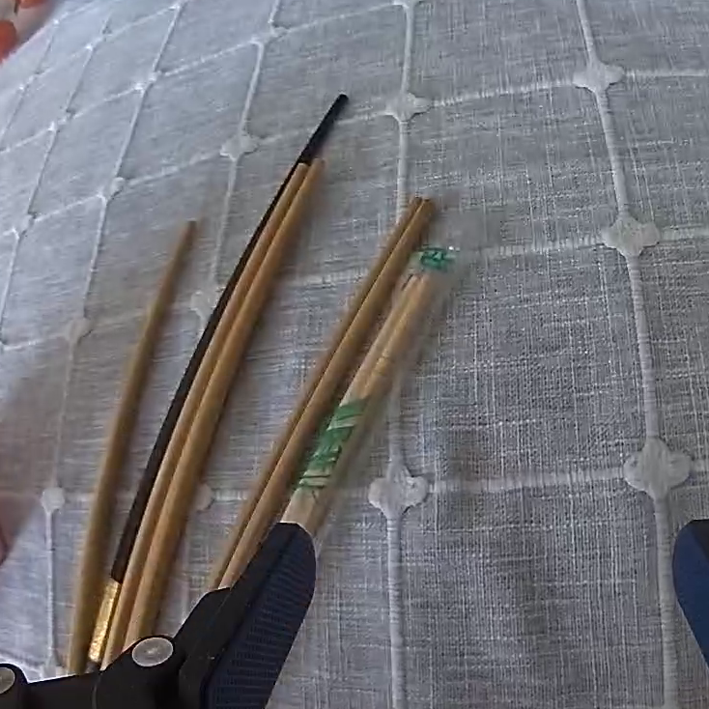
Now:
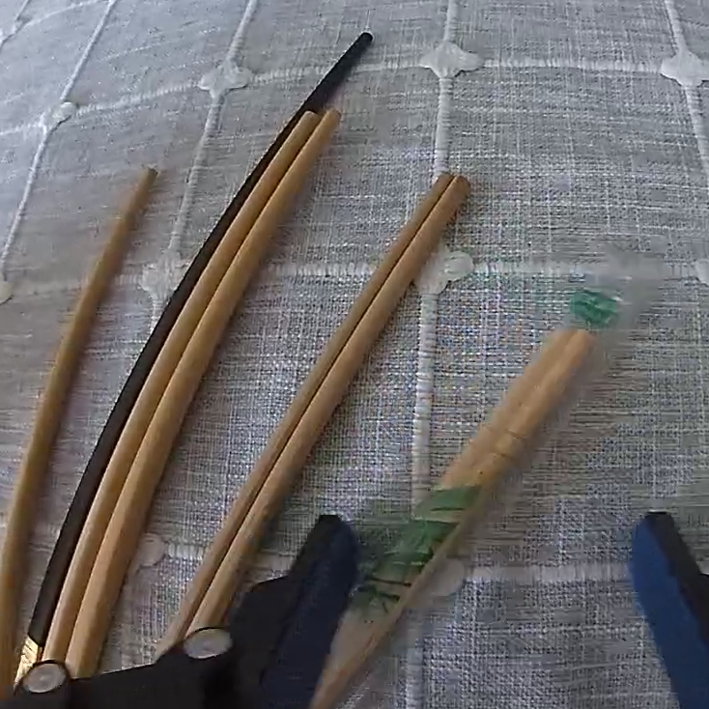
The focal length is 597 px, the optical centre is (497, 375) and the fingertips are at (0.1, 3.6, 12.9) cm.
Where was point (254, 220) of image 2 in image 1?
[267, 250]
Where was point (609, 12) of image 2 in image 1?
[533, 40]
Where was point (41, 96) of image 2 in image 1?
[97, 173]
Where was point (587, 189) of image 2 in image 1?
[513, 189]
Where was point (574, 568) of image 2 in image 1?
[513, 479]
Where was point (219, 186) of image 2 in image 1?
[243, 228]
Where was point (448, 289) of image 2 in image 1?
[412, 280]
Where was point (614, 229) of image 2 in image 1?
[536, 216]
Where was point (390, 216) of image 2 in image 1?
[368, 233]
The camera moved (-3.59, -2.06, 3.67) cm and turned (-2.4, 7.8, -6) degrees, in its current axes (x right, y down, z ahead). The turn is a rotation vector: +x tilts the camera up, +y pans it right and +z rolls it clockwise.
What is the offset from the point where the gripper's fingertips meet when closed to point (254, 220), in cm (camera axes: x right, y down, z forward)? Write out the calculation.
In image 1: (267, 250)
Lens distortion: large, but it has little effect on this depth
Without the rotation = (267, 250) rotated by (2.4, -7.8, 6) degrees = (182, 185)
Parallax in x = 182 - 254 = -72 px
Pixels from centre = 182 - 497 = -315 px
Depth = (focal length * move right - pixels from centre * move ahead) / parallax = (597 * (-3.59) - (-315) * 3.67) / (-72) = (-2143.23 - (-1156.05)) / (-72) = -987.18 / (-72) = 13.7 cm
Right of the camera: about -6.0 cm
Down from the camera: about -3.8 cm
From the fingertips = (right, down, depth) - fingertips = (-6.0, -3.8, 13.7) - (0.1, 3.6, 12.9) = (-6.1, -7.4, 0.8) cm
Is that point where the fingertips would close? no
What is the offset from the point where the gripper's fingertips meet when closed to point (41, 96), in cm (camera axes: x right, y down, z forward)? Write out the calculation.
In image 1: (97, 173)
Lens distortion: too large to triangulate
Estimated depth: about 15.8 cm
Right of the camera: about -17.3 cm
Down from the camera: about -10.6 cm
From the fingertips = (right, down, depth) - fingertips = (-17.3, -10.6, 15.8) - (0.1, 3.6, 12.9) = (-17.4, -14.2, 2.9) cm
Is that point where the fingertips would close? no
